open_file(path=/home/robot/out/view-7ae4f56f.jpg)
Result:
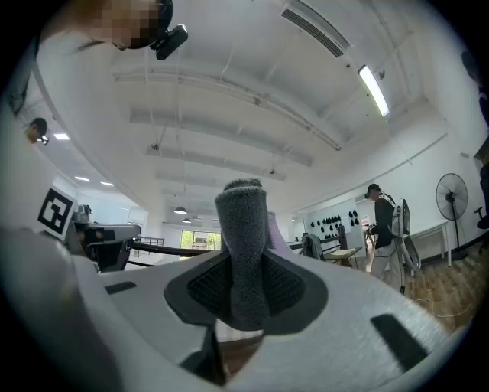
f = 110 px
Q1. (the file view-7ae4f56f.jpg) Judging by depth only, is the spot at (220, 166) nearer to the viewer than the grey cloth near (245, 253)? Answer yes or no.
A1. No.

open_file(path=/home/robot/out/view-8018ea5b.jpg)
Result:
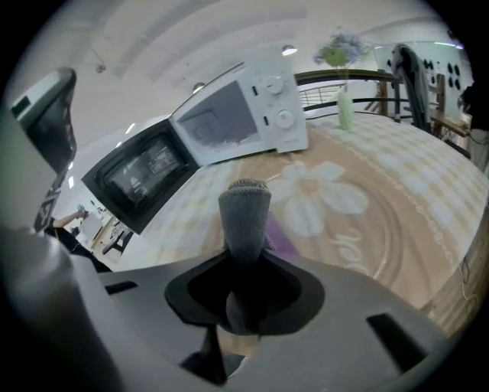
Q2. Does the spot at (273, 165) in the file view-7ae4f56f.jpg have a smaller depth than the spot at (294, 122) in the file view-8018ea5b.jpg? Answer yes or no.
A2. No.

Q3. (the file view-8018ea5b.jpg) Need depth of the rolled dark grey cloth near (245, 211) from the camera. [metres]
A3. 0.08 meters.

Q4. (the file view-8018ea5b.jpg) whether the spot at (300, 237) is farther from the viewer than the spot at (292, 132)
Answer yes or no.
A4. No.

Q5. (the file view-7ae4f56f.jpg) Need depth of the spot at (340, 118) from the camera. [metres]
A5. 1.94 meters.

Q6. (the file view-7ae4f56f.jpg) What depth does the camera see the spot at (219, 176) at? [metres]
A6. 4.61 meters.

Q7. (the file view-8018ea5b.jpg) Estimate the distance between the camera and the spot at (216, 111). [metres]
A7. 0.50 meters.

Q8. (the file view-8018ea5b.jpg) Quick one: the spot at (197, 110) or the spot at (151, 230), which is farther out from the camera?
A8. The spot at (197, 110).

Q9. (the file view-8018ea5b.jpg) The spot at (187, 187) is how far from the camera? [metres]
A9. 0.39 meters.

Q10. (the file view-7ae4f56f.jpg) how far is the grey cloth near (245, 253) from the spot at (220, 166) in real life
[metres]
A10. 4.03 meters.

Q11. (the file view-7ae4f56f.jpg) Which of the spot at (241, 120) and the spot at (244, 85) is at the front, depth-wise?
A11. The spot at (244, 85).

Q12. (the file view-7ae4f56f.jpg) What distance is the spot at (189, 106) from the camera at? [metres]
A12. 2.00 meters.

